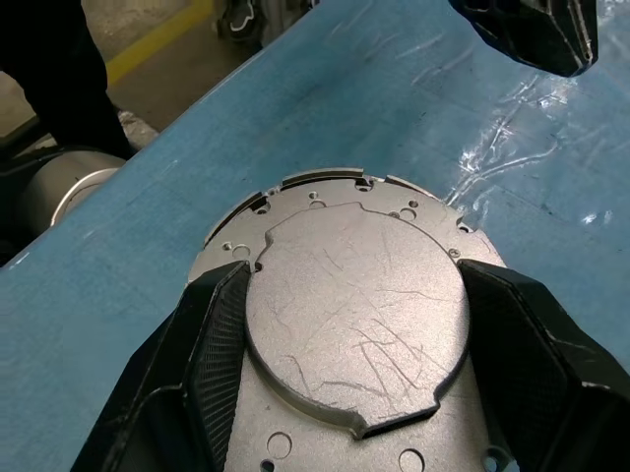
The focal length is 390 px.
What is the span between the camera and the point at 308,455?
74mm

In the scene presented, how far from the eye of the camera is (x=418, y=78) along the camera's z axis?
19.8 cm

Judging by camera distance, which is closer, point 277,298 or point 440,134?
point 277,298

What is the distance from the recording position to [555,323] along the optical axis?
0.220ft

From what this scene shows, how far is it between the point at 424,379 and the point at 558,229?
116 mm

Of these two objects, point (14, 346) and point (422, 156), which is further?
point (422, 156)

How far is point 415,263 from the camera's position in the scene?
0.097 metres

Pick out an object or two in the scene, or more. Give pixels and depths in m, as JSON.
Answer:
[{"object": "plain scratched metal lid", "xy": [356, 309], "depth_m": 0.090}]

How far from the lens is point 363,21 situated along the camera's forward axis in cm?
21.9

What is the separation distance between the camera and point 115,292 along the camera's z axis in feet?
0.460

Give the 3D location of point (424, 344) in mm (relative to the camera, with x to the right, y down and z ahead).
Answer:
(25, 23, 83)

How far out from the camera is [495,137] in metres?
0.181

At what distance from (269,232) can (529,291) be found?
63mm

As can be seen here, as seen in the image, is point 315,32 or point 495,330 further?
point 315,32

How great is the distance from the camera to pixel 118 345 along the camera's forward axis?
13.1cm

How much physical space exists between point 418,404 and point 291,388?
2.5 centimetres

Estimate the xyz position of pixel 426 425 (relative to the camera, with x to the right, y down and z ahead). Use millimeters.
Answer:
(23, 37, 76)

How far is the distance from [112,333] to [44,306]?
0.028m
